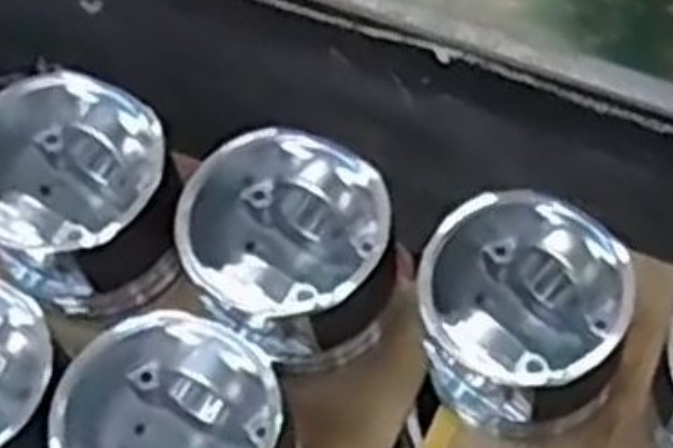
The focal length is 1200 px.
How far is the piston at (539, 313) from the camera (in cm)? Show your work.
Opposite edges: (526, 190), (526, 437)
True size: about 14.0 cm
Apparent size = 437 - 190 = 247 px
Depth = focal length * true size / apparent size = 1200 * 14.0 / 247 = 68.0 cm
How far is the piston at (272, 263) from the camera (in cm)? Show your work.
Opposite edges: (284, 128), (286, 372)
True size: about 13.9 cm
Apparent size = sqrt((286 - 284)^2 + (372 - 128)^2) = 244 px
Depth = focal length * true size / apparent size = 1200 * 13.9 / 244 = 68.4 cm
